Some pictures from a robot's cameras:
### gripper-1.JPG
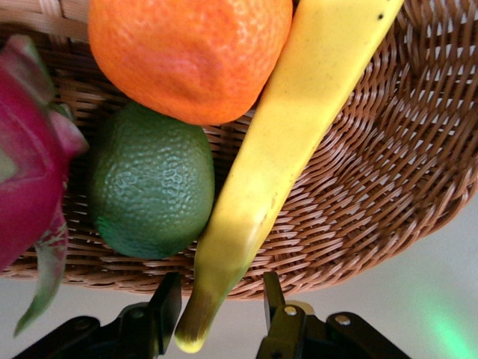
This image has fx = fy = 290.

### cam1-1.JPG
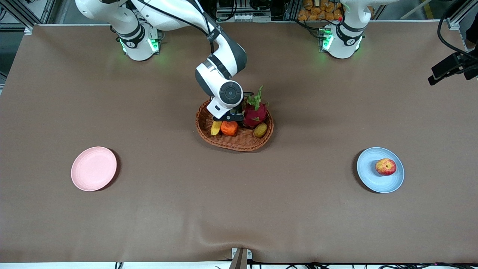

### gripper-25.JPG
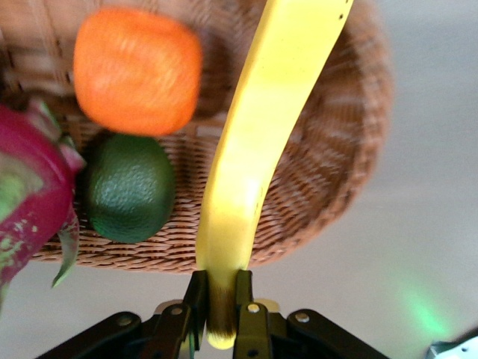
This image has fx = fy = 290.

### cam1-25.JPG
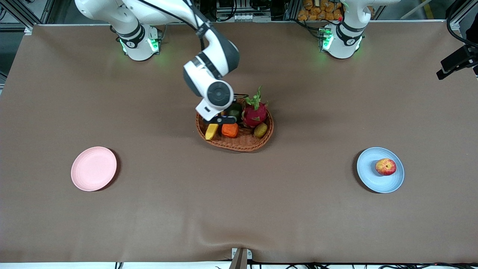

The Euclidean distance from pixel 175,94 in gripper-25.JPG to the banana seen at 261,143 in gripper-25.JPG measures 0.061 meters.
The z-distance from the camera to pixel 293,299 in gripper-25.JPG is 0.381 meters.
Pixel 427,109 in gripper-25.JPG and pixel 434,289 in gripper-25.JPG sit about 0.274 meters from each other.
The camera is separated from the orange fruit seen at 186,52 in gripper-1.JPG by 0.090 meters.
